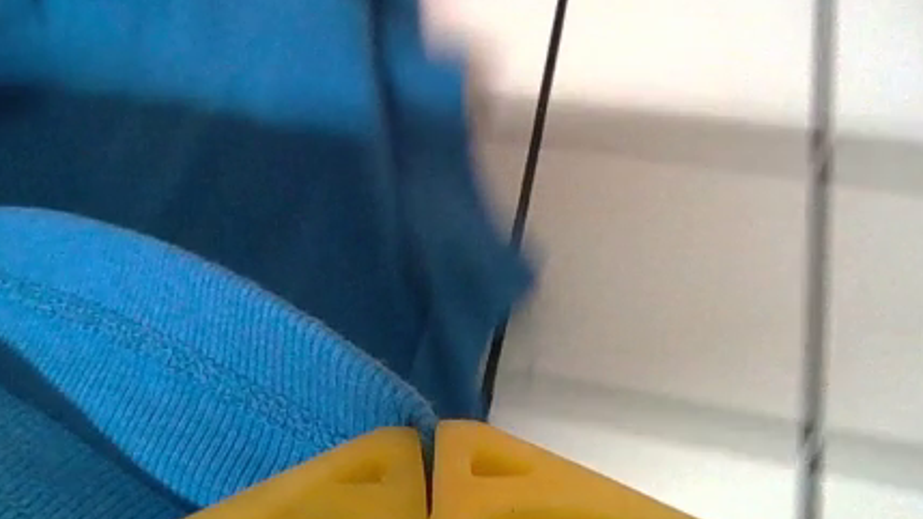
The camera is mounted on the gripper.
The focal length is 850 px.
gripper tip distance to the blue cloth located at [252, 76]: 257 millimetres
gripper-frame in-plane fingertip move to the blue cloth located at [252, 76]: left by 64 millimetres, then down by 47 millimetres
